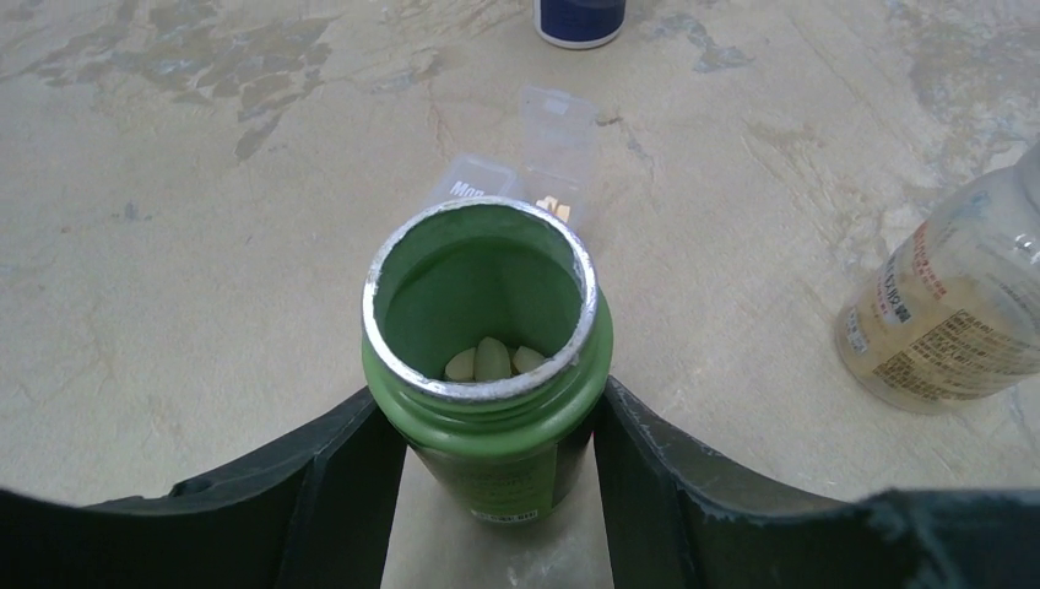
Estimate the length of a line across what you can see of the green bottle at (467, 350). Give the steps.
Actual size ≈ 4.6 cm
Opposite edges: (363, 321), (601, 389)
Size in pixels = √((601 - 363)² + (389 - 321)²) = 248 px
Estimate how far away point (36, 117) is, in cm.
27.9
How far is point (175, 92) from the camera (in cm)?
28.5
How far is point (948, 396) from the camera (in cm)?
16.5
